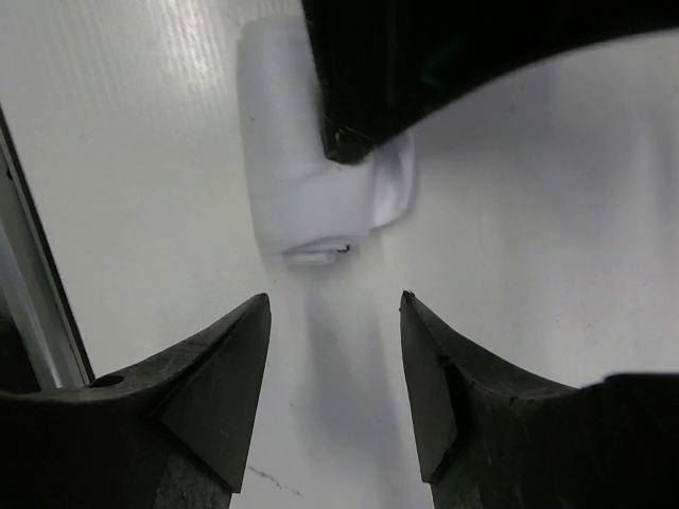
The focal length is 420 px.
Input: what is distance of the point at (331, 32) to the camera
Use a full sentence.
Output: From the viewpoint of this photo, the point at (331, 32) is 11.5 centimeters away.
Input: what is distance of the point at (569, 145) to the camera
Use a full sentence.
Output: From the viewpoint of this photo, the point at (569, 145) is 19.0 centimeters away.
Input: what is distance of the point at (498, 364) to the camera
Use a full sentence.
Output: From the viewpoint of this photo, the point at (498, 364) is 8.5 centimeters away.
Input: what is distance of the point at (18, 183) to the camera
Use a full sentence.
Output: From the viewpoint of this photo, the point at (18, 183) is 18.2 centimeters away.
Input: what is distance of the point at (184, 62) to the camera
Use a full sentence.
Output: From the viewpoint of this photo, the point at (184, 62) is 17.4 centimeters away.
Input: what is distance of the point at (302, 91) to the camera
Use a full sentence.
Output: From the viewpoint of this photo, the point at (302, 91) is 14.9 centimeters away.
